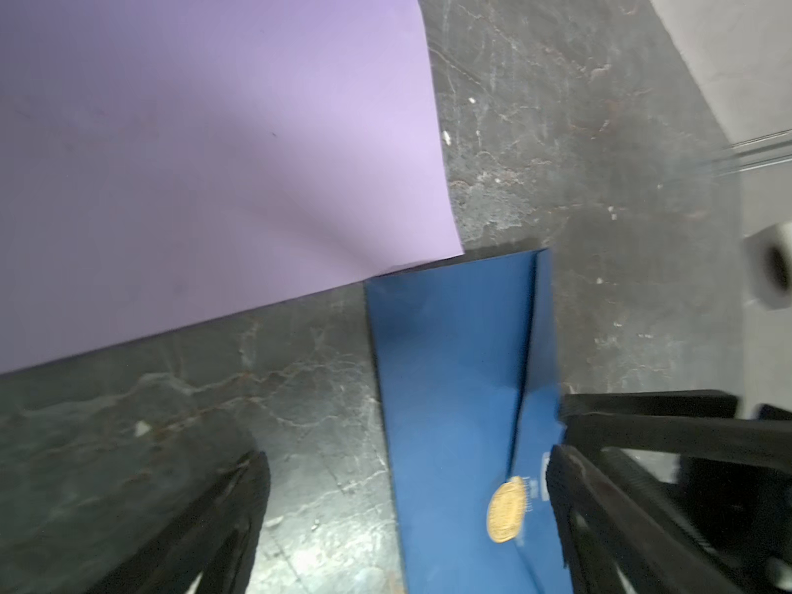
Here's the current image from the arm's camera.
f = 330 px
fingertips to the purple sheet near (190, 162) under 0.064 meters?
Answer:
No.
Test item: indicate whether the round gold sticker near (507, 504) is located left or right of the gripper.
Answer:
I'd say right.
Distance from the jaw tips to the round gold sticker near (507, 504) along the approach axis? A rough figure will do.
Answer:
It's 0.04 meters.
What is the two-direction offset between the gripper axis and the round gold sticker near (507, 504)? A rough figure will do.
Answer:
It's 0.05 meters right and 0.08 meters down.
